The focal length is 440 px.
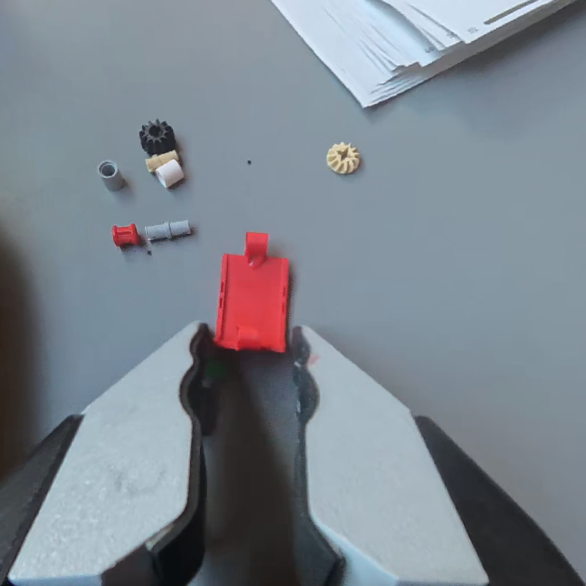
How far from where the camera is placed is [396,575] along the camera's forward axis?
0.059 meters

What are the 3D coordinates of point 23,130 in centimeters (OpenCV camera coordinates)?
(-10.8, -6.2, 17.8)

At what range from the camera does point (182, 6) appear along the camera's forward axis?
0.686 feet

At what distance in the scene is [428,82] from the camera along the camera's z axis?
0.671 ft

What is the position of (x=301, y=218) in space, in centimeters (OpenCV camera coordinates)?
(0.2, -2.5, 17.5)

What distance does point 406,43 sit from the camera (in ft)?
0.657

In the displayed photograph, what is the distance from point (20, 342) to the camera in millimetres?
144

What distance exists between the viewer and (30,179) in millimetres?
170

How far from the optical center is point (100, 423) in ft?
0.278

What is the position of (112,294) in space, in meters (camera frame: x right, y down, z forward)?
(-0.066, 0.002, 0.155)

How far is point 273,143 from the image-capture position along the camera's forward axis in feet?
0.613

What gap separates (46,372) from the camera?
0.141 m
